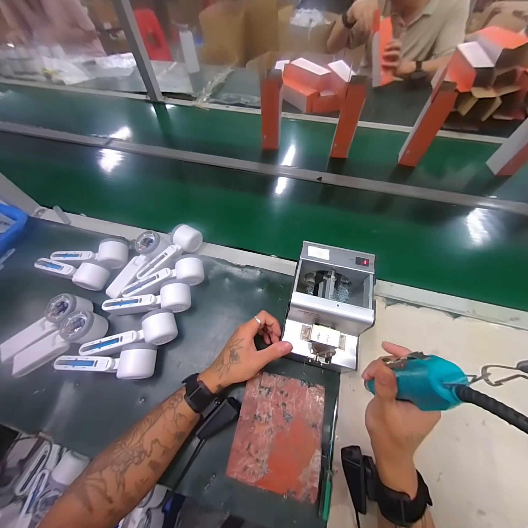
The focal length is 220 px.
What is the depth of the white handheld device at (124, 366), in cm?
40.9
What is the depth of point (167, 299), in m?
0.447
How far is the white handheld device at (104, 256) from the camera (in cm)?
52.1
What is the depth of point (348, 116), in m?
0.651
